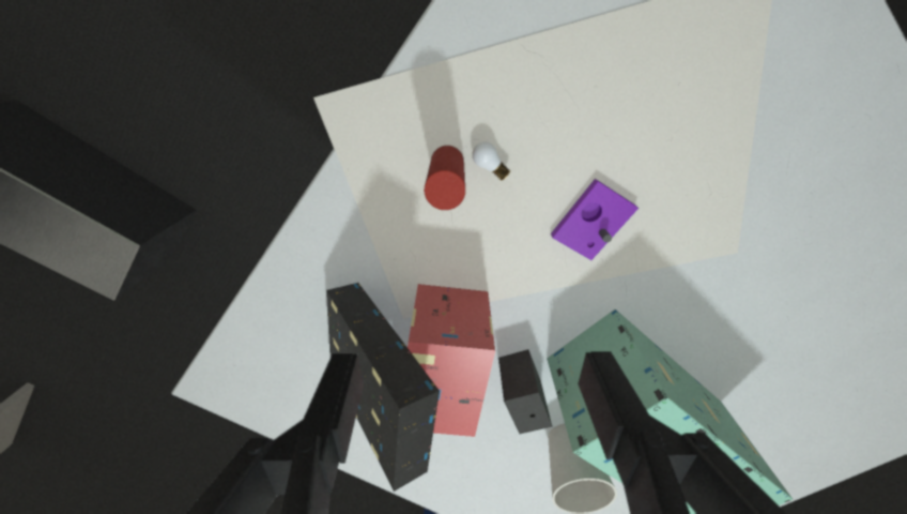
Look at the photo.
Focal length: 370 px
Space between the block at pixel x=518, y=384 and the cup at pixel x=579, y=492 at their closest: 3.4 in
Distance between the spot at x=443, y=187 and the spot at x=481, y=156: 2.7 in
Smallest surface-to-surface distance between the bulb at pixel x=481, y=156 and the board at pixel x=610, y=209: 3.1 in
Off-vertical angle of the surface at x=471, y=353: 89°
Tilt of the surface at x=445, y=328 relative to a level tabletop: 90°
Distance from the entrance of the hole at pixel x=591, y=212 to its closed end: 0.4 in
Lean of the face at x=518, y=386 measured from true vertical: 0°
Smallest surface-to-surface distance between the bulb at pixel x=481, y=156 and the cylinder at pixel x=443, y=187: 0.3 in
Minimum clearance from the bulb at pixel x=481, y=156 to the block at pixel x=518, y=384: 9.3 in
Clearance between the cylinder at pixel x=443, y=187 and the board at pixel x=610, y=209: 4.6 in
